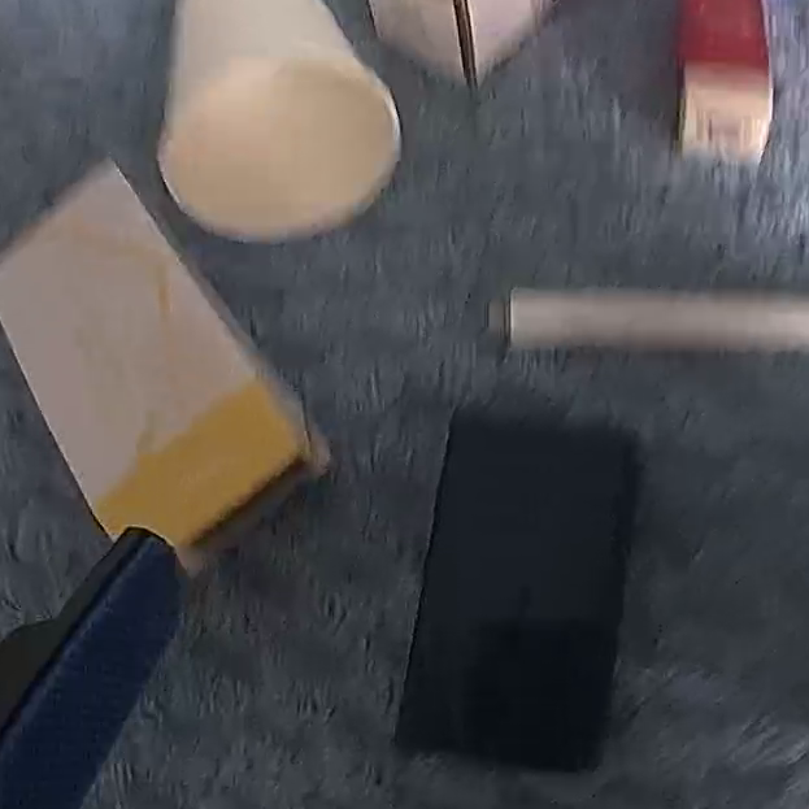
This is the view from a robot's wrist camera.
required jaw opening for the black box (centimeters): 4.8
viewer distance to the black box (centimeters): 18.0
